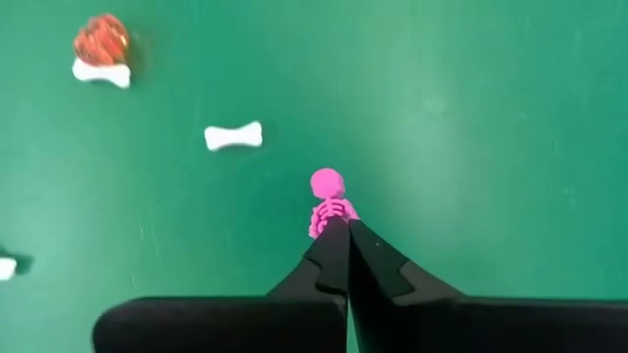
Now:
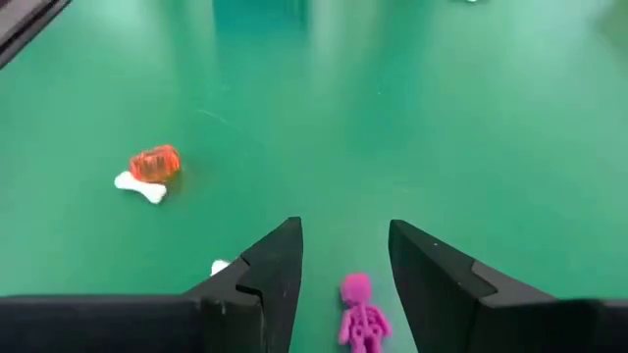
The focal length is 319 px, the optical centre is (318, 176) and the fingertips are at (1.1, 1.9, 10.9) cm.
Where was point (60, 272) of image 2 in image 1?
[79, 181]
